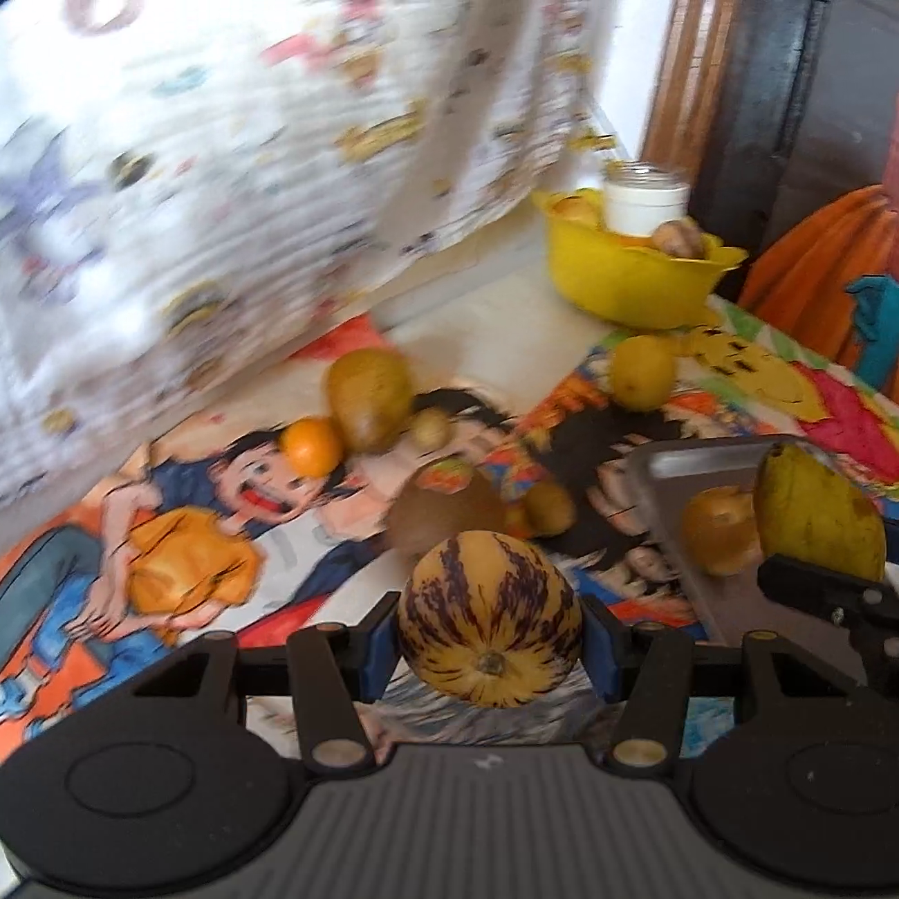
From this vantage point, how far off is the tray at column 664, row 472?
322 mm
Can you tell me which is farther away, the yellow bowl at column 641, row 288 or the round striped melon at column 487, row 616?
The yellow bowl
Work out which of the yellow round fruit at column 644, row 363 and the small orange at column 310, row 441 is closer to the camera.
The small orange
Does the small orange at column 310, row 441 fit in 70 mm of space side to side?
Yep
